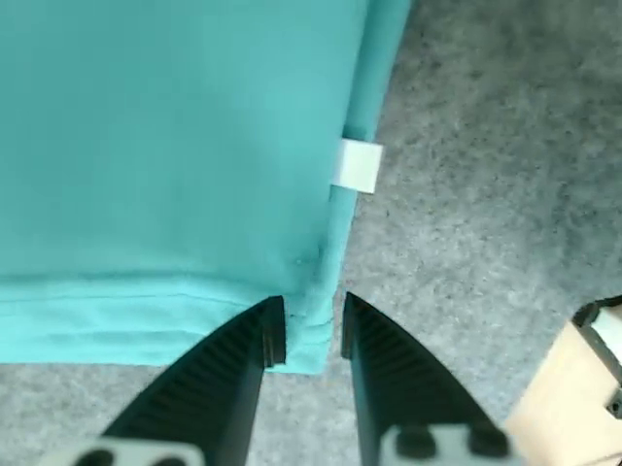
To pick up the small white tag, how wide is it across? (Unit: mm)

12 mm.

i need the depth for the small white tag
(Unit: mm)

125 mm.

